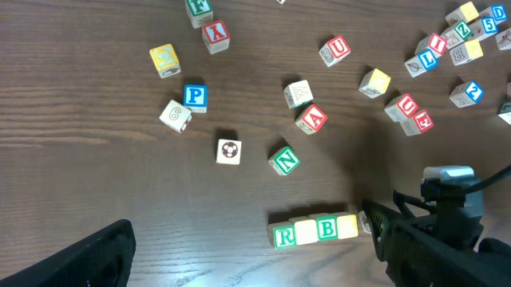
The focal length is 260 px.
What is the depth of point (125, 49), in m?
0.36
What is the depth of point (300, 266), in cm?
36.9
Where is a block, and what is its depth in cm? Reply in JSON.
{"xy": [164, 57], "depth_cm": 33.9}
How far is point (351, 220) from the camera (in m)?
0.36
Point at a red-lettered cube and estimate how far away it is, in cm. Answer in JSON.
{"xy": [313, 118], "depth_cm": 36.7}
